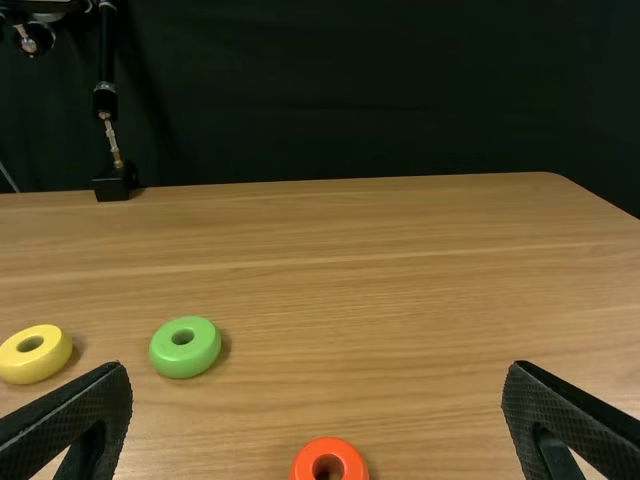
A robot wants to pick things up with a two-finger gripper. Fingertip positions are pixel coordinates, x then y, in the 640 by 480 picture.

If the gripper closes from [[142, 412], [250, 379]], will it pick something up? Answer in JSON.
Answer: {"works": false, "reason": "misses"}

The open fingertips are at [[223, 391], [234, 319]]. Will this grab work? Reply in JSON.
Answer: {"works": false, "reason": "slips"}

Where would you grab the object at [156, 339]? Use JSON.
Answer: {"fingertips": [[138, 368], [233, 338]]}

